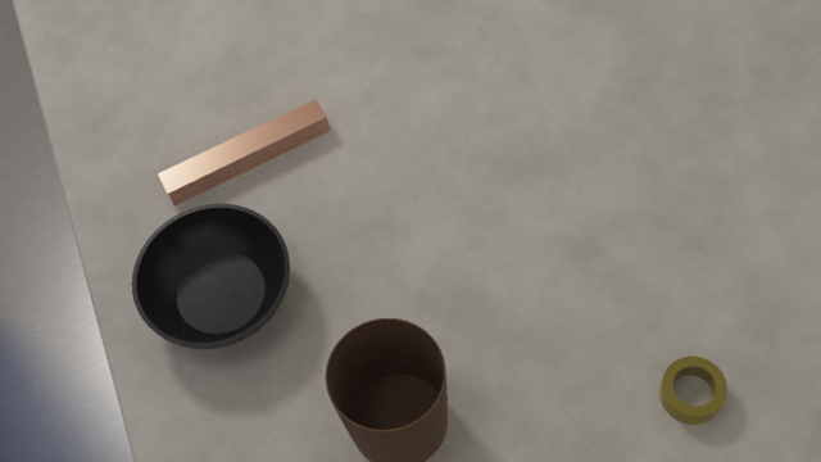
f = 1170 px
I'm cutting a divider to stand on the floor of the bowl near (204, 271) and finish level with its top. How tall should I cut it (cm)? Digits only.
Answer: 4
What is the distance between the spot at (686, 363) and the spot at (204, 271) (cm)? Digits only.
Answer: 40
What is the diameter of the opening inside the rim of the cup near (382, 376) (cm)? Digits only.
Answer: 8
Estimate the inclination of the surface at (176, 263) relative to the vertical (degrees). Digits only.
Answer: 45
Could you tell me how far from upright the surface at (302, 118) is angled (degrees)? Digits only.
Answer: 90
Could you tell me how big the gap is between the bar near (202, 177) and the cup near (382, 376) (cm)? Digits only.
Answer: 23
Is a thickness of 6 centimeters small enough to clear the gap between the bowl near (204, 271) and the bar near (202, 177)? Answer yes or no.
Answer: No.
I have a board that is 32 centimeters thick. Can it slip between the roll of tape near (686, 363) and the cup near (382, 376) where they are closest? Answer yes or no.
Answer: No.
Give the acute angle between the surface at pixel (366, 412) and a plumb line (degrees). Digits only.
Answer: 90
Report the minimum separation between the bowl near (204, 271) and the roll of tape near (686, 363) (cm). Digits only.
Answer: 30
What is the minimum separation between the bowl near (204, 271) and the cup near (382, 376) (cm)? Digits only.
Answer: 8
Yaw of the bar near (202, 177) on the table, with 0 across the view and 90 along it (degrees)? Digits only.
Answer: 28
